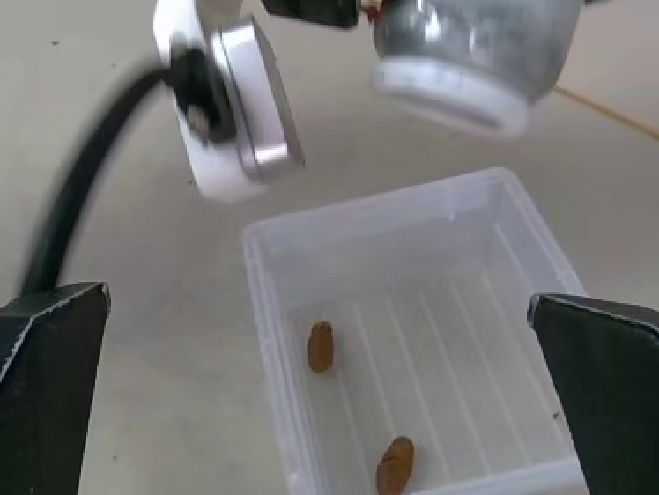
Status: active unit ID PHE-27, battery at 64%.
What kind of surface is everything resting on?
A plain, pale beige surface
Ranking pixel (473, 16) and the box near (413, 347) by distance from the camera, which comes out farther?
the box near (413, 347)
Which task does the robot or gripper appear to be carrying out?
It appears to be picking up small brown items from a plastic container or placing them into it.
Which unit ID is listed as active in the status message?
The active unit ID is PHE-27.
does pixel (235, 7) sit further than 90 mm away from the lens
yes
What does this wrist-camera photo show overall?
A clear plastic container with raised lines along its bottom sits on a pale surface, holding two small brown oval items. Dark gripper fingers come in from the left and right edges. Blurry metallic and white equipment, along with a black cable, is visible near the top and left.
Estimate depth: pixel (615, 418).
87 mm
